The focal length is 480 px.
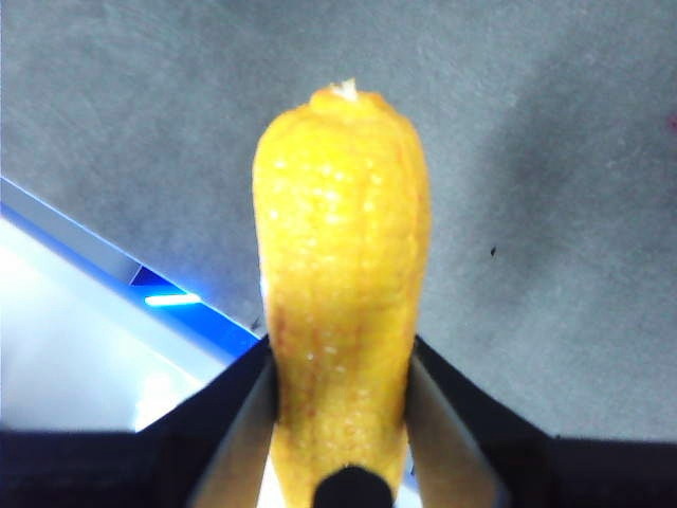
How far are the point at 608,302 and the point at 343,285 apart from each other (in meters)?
0.27

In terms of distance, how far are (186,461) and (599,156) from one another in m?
0.31

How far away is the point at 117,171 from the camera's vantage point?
0.33 meters

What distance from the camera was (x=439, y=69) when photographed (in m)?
0.31

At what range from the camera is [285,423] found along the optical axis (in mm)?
115

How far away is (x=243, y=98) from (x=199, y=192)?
0.227ft

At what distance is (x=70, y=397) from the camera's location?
33.6 cm

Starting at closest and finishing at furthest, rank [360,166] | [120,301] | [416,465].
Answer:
[360,166], [416,465], [120,301]

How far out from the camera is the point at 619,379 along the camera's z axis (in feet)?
1.00

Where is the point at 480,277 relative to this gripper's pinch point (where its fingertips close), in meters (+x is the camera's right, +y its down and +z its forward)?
(0.087, -0.009, 0.176)

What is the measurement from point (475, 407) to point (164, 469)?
0.185 feet

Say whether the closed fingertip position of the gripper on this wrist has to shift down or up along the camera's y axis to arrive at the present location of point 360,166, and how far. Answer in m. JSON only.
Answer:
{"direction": "up", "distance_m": 0.042}

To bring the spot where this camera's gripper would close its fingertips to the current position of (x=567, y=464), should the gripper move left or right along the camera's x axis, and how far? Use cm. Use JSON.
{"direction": "right", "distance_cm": 2.6}

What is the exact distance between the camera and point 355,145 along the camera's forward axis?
0.09m

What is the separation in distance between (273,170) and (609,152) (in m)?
0.28

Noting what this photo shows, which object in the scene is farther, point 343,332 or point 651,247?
point 651,247

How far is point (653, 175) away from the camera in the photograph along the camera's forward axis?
0.30m

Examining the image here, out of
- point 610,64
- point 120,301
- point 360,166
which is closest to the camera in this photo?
point 360,166

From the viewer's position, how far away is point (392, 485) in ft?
0.40

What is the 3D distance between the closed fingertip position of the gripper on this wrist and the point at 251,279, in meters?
0.20

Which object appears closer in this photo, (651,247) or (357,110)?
(357,110)

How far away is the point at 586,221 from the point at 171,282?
27.5cm

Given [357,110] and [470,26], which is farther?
[470,26]

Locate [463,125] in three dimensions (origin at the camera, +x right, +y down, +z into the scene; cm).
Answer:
(7.5, -8.2, 30.7)

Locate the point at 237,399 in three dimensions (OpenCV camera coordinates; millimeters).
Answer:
(-21, 28, 91)

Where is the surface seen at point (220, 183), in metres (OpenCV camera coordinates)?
(-0.086, -0.047, 0.323)

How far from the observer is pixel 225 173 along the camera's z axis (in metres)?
0.32
